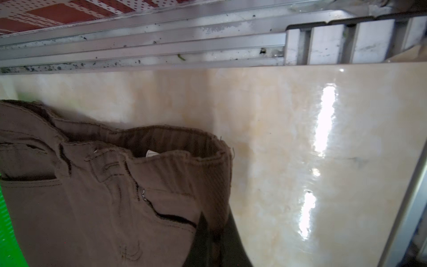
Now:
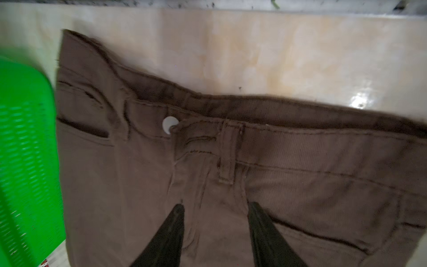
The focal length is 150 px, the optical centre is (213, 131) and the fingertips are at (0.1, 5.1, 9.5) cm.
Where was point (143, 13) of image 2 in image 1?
[84, 76]
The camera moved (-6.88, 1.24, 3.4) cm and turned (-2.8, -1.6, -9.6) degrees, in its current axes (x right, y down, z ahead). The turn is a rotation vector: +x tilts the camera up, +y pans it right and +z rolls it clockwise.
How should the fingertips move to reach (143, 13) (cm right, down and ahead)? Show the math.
Same point in image 1: (84, 76)
Lens distortion: small
Without the rotation = (84, 76) rotated by (2.8, 1.6, 9.6) degrees = (100, 48)
Disparity in x = 100 - 143 = -43 px
Pixels from centre = 100 - 213 = -113 px
Depth = (focal length * move right - pixels from centre * move ahead) / disparity = (150 * (-6.88) - (-113) * 3.4) / (-43) = (-1032 - (-384.2)) / (-43) = -647.8 / (-43) = 15.1 cm
Right of the camera ~ -7.1 cm
Down from the camera ~ -11.2 cm
Offset = (right, down, depth) - fingertips = (-7.1, -11.2, 15.1) - (0.1, 5.1, 9.5) = (-7.2, -16.3, 5.6) cm
Would the fingertips close on that exact spot? no
